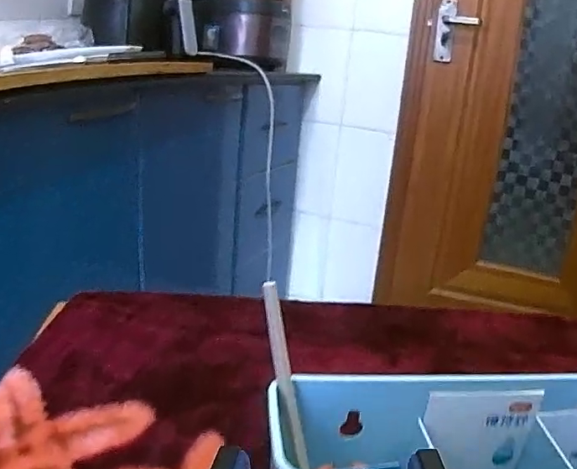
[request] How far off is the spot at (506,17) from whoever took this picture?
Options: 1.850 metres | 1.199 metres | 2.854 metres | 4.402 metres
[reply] 1.199 metres
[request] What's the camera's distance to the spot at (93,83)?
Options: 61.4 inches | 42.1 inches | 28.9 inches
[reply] 28.9 inches
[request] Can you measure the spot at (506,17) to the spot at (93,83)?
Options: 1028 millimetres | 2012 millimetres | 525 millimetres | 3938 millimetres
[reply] 1028 millimetres
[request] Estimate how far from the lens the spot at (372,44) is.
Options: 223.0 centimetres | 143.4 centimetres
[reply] 143.4 centimetres
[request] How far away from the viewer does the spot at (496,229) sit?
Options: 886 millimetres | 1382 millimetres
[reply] 1382 millimetres
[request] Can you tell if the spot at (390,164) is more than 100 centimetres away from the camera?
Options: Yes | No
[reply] Yes
